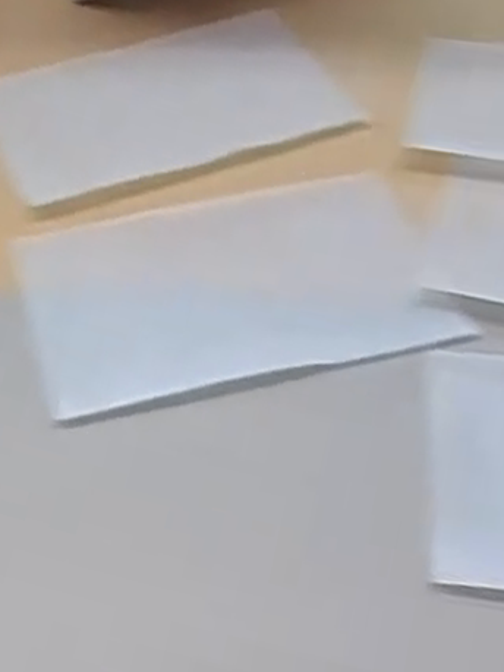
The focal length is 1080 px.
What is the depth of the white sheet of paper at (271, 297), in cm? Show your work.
Endpoints: (29, 330), (414, 250)
Actual size ≈ 17.4 cm
Apparent size = sqrt((414 - 29)^2 + (330 - 250)^2) = 393 px
Depth = focal length * actual size / apparent size = 1080 * 17.4 / 393 = 47.8 cm
